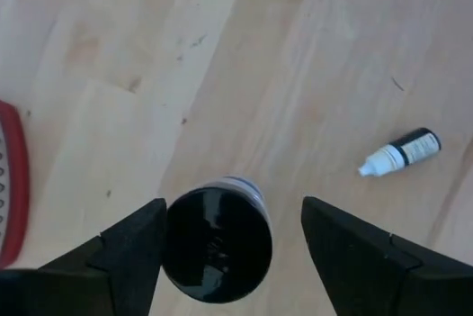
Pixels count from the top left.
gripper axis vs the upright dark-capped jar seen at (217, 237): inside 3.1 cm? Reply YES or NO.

YES.

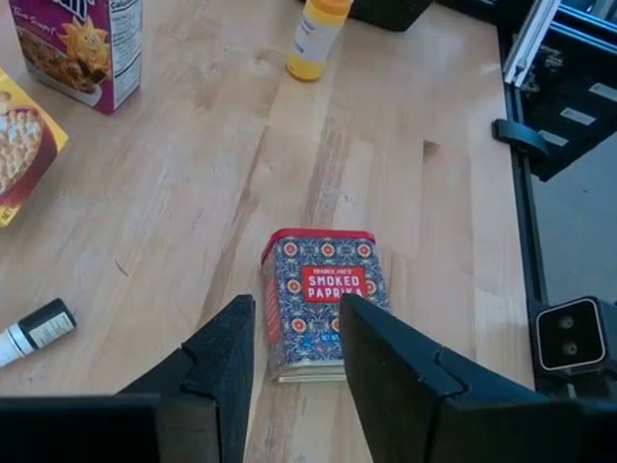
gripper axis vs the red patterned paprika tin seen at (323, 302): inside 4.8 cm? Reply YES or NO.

NO.

